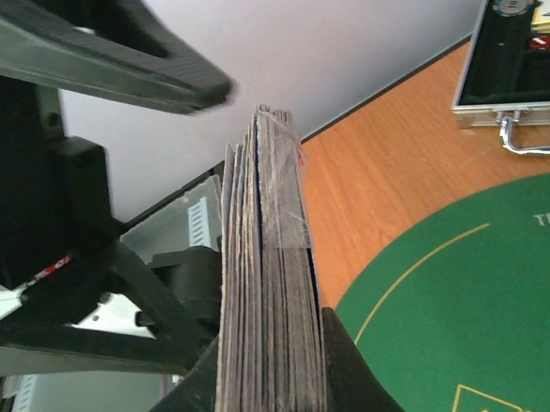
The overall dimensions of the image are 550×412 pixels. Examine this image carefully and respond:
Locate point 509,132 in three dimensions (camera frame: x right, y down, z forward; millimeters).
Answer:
(230, -72, 353)

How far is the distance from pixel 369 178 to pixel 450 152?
9.5cm

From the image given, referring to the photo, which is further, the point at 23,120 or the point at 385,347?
the point at 385,347

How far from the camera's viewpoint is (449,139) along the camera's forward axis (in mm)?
409

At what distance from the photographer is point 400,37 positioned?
51.5 cm

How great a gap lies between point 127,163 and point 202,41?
0.238 meters

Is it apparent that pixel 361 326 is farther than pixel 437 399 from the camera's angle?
Yes

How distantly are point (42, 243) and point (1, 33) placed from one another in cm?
10.9

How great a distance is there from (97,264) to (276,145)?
0.381ft

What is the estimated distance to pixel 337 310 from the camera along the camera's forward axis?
37.9 cm

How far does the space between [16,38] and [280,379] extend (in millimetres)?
81

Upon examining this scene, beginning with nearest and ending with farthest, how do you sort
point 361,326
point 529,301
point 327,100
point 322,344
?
point 322,344 < point 529,301 < point 361,326 < point 327,100

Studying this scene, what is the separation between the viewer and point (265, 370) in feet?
0.211

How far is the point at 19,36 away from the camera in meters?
0.071

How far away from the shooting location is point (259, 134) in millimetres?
93

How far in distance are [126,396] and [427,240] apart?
0.417 metres

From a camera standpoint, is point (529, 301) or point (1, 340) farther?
point (529, 301)

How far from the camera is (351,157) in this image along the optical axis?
18.76 inches

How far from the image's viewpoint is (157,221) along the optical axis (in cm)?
63.9

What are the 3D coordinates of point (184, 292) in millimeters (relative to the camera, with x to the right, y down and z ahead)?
(-75, 72, 308)

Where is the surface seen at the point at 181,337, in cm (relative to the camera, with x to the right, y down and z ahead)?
(-3.5, 4.9, 13.9)

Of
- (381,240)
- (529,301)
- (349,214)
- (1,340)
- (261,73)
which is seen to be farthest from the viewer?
(261,73)

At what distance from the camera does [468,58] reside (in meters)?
0.405
